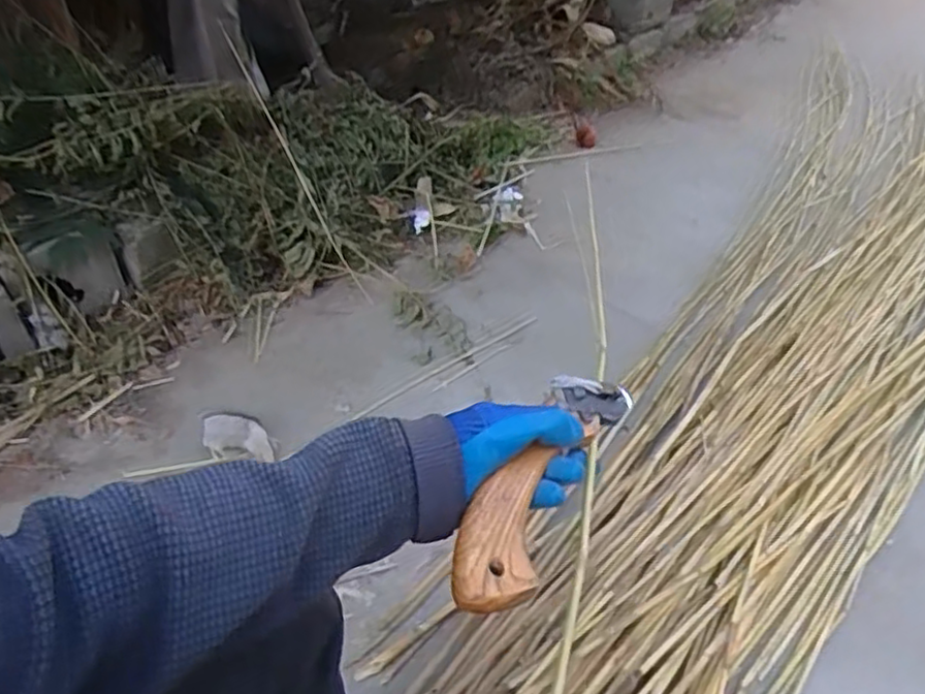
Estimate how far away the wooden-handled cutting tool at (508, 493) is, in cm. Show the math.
Edge pixels: (591, 379), (468, 612)
Actual size parallel to the image plane ≈ 17.8 cm
Size in pixels = sqrt((591 - 468)^2 + (612 - 379)^2) = 263 px
Focal length ≈ 710 px
Distance from the camera = focal length * actual size / size in pixels = 710 * 17.8 / 263 = 48.1 cm
